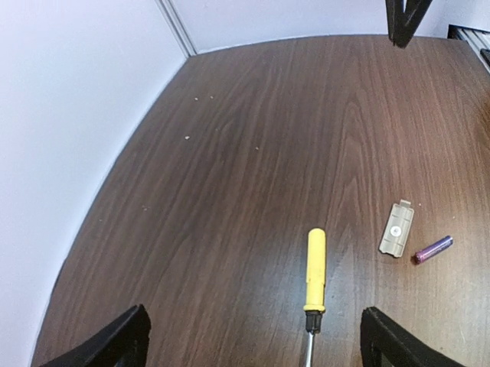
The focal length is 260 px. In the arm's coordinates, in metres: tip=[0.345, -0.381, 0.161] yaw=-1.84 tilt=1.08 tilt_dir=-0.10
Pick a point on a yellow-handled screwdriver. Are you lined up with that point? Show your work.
Yellow-handled screwdriver: at (314, 307)
Going straight down, the gripper lands at: (304, 339)
Offset right in the image: about 0.013 m
Offset up in the image: about 0.027 m
Image right, in the arm's axes = (cos(yaw), sin(yaw)) = (cos(-1.84), sin(-1.84)) = (-0.266, -0.964)
Image up, in the arm's axes = (-sin(yaw), cos(yaw)) = (0.964, -0.266)
Move = offset right * image right + offset up * image up = 0.013 * (-0.266, -0.964) + 0.027 * (0.964, -0.266) = (0.023, -0.020) m
Target = tip + move = (0.345, -0.381) + (0.023, -0.020) = (0.368, -0.401) m
Distance to move = sqrt(0.023^2 + (-0.020)^2) = 0.030 m
Lined up (within 0.02 m)? 0.030 >= 0.02, so no
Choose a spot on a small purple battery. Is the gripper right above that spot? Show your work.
Small purple battery: at (442, 244)
Going straight down, the gripper lands at: (304, 339)
Offset right in the image: about 0.148 m
Offset up in the image: about 0.066 m
Image right, in the arm's axes = (cos(yaw), sin(yaw)) = (cos(-1.84), sin(-1.84)) = (-0.266, -0.964)
Image up, in the arm's axes = (-sin(yaw), cos(yaw)) = (0.964, -0.266)
Move = offset right * image right + offset up * image up = 0.148 * (-0.266, -0.964) + 0.066 * (0.964, -0.266) = (0.024, -0.160) m
Target = tip + move = (0.345, -0.381) + (0.024, -0.160) = (0.369, -0.541) m
Distance to move = sqrt(0.024^2 + (-0.160)^2) = 0.162 m
Lined up (within 0.02 m)? 0.162 >= 0.02, so no
